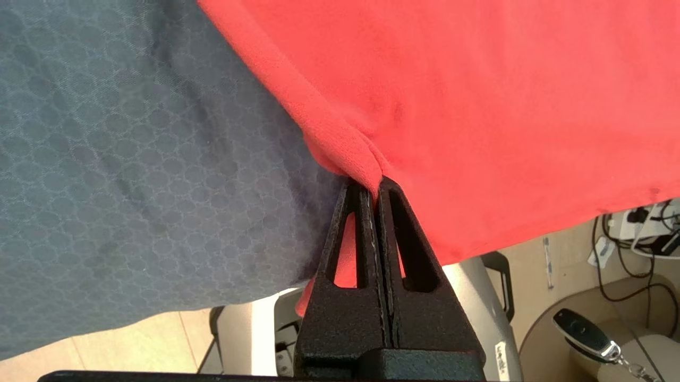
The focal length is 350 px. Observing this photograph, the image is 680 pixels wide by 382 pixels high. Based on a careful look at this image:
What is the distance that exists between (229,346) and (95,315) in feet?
1.34

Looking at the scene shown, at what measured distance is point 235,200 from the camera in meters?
0.14

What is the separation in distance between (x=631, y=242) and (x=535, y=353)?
406 mm

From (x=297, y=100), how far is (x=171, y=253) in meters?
0.08

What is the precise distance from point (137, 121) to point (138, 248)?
51 mm

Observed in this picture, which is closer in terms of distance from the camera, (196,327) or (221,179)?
(221,179)

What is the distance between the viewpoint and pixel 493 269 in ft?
2.04

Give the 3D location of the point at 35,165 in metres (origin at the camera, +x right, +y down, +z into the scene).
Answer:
(-0.101, -0.010, 0.113)

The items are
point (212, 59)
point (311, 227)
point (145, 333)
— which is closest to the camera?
point (212, 59)

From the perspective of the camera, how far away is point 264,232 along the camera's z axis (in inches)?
5.92

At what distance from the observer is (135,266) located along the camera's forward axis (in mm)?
141

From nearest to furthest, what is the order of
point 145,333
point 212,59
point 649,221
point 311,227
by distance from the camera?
point 212,59 → point 311,227 → point 145,333 → point 649,221

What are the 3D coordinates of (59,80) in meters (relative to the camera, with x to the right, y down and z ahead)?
(-0.089, -0.037, 0.109)

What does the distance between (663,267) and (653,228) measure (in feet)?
0.67

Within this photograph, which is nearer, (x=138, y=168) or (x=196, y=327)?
(x=138, y=168)

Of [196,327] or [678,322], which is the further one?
[678,322]

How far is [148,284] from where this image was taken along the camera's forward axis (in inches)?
5.83

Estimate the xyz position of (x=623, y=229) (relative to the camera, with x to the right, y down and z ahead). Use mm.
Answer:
(748, 89, 899)

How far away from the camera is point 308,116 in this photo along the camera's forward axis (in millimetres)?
116

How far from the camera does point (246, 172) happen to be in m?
0.14

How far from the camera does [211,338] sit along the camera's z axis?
733mm

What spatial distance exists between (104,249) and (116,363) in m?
0.74

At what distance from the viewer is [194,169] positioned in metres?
0.13
